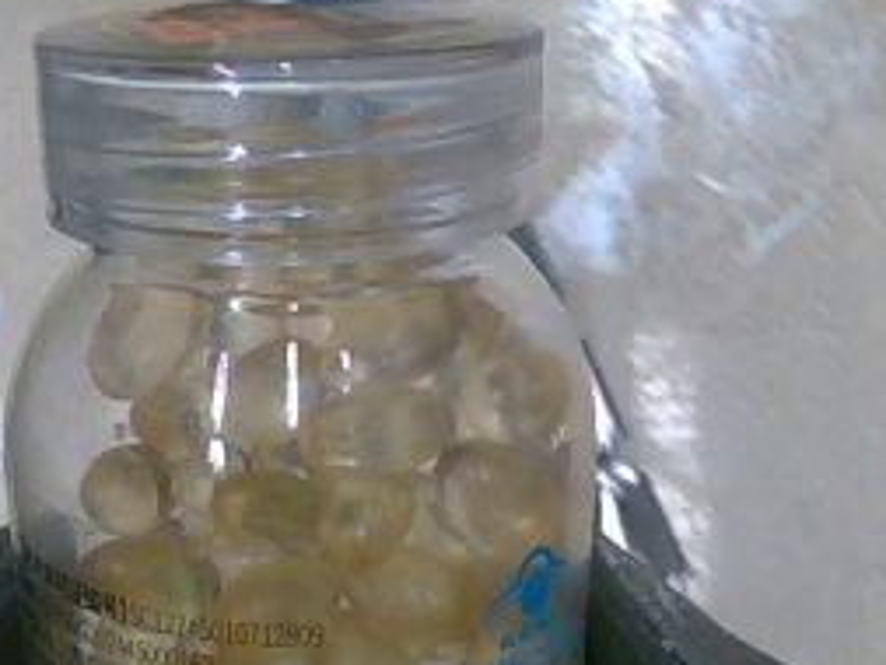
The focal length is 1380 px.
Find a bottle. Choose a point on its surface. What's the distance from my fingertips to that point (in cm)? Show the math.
Where the fingertips would meet: at (312, 555), depth ≈ 14.9 cm
Bottle: at (302, 446), depth ≈ 10.4 cm
Ahead = object depth − fingertip depth = 10.4 − 14.9 = -4.5 cm
Right of the fingertips ≈ 0.0 cm
Down from the fingertips ≈ -1.4 cm
Distance = √(ahead² + right² + down²) = √((-4.5)² + 0.0² + (-1.4)²) = 4.7 cm
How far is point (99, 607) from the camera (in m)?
0.11
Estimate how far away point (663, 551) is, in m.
0.28
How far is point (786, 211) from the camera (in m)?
0.28
